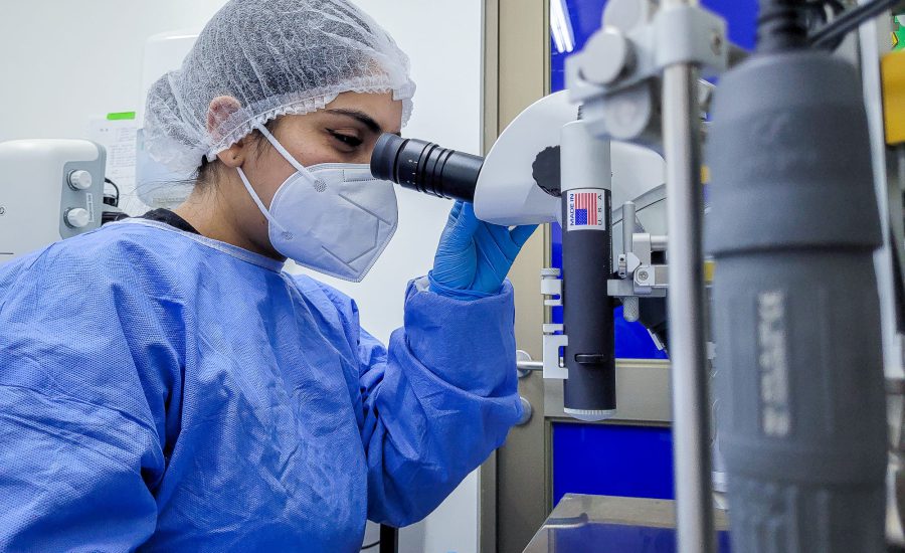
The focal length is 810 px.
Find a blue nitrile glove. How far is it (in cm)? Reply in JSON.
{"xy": [475, 254], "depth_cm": 73.0}
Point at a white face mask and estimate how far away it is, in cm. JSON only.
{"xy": [330, 216], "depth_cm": 71.7}
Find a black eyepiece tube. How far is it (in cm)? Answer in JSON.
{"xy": [425, 167], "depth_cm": 60.6}
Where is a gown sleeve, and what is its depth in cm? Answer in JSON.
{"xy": [433, 397], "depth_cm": 72.9}
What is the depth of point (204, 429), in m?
0.59
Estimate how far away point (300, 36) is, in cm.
70.5
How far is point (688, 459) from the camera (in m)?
0.32
